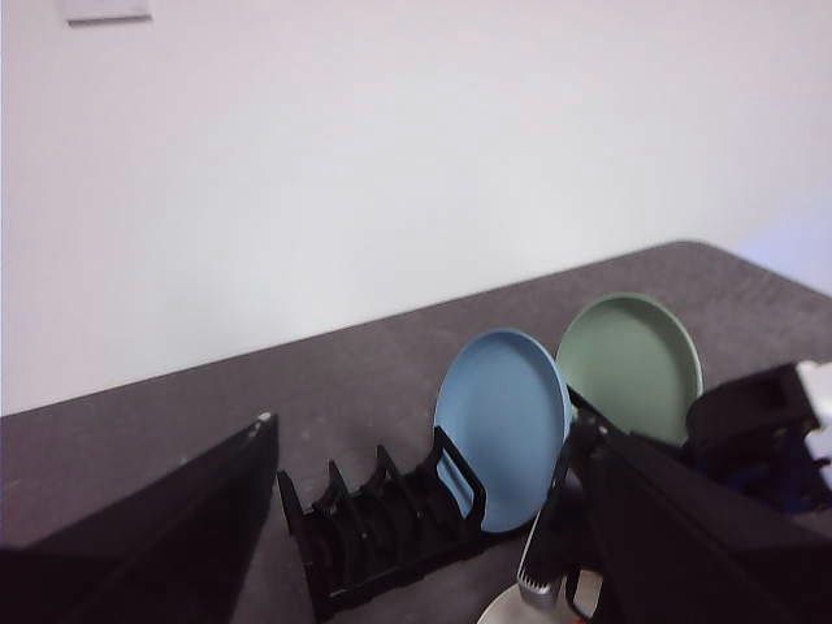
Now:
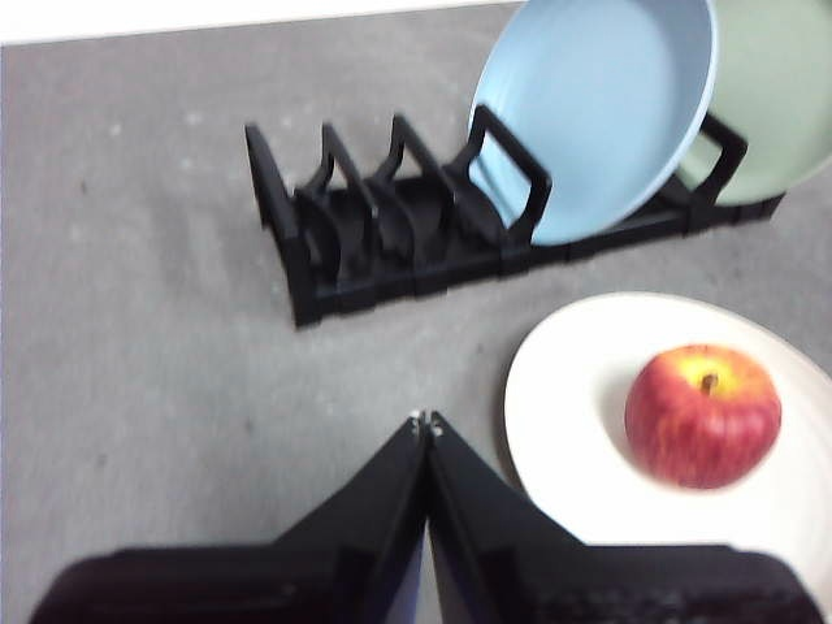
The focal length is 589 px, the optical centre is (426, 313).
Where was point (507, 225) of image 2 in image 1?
[464, 517]
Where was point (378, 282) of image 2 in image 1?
[373, 580]
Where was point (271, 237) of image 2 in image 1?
[296, 543]
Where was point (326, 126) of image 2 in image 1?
[331, 463]
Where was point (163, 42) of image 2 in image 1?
[213, 373]
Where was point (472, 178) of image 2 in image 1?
[439, 475]
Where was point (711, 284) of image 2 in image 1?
hidden
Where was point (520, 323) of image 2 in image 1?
[478, 601]
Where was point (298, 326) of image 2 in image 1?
[318, 622]
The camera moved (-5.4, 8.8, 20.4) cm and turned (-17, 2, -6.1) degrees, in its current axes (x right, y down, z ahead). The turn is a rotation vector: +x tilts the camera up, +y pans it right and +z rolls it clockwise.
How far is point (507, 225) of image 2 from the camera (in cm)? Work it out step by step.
Match in image 1: (464, 517)
Lens distortion: small
With the camera's turn undone = (464, 517) rotated by (17, -2, 6.1) degrees = (430, 336)
Disparity in y = 336 - 225 = 111 px
Pixels from centre = 336 - 313 = 23 px
Depth = (focal length · move down - pixels from centre · move ahead) / disparity = (589 · 8.8 - 23 · 20.4) / 111 = (5183.2 - 469.2) / 111 = 4714 / 111 = 42.5 cm
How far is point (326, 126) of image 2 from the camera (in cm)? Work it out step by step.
Match in image 1: (331, 463)
Lens distortion: small
With the camera's turn undone = (331, 463) rotated by (17, -2, 6.1) degrees = (307, 274)
Disparity in y = 274 - 126 = 148 px
Pixels from centre = 274 - 313 = -39 px
Depth = (focal length · move down - pixels from centre · move ahead) / disparity = (589 · 8.8 - (-39) · 20.4) / 148 = (5183.2 - (-795.6)) / 148 = 5978.8 / 148 = 40.4 cm
